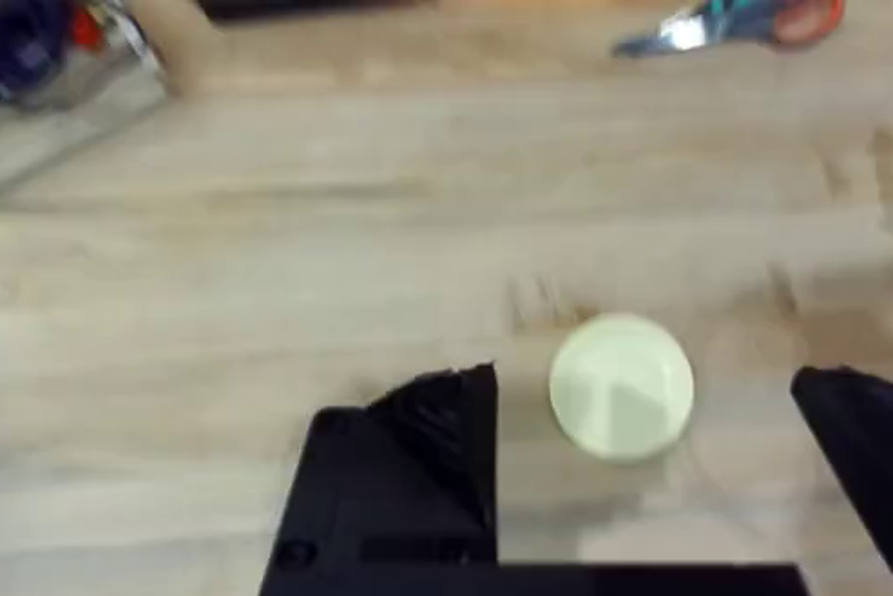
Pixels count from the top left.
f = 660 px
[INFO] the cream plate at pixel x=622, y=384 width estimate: 11.5 centimeters.
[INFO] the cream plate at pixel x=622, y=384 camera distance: 52.9 centimeters.
